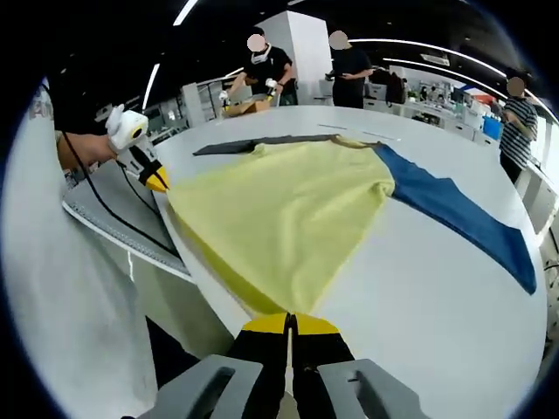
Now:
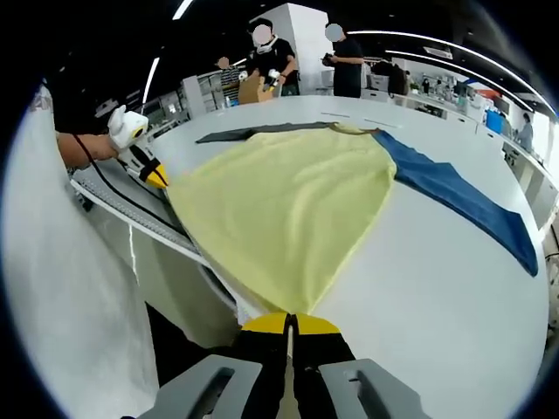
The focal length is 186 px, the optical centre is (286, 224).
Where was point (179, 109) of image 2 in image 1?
[178, 116]
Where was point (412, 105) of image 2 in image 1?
[409, 113]
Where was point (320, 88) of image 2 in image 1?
[318, 97]
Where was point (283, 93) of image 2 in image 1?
[281, 103]
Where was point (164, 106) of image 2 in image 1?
[164, 113]
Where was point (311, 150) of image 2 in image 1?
[310, 165]
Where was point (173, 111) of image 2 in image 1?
[172, 118]
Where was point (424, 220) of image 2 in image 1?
[424, 239]
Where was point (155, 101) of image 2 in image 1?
[155, 108]
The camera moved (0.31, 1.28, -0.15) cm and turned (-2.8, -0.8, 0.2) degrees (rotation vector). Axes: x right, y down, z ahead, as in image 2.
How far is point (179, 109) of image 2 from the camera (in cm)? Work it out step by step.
Same point in image 1: (178, 116)
Lens distortion: too large to triangulate
Estimated depth ≈ 425.9 cm
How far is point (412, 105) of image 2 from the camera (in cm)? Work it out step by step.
Same point in image 1: (409, 113)
Lens distortion: too large to triangulate
Estimated depth ≈ 281.4 cm
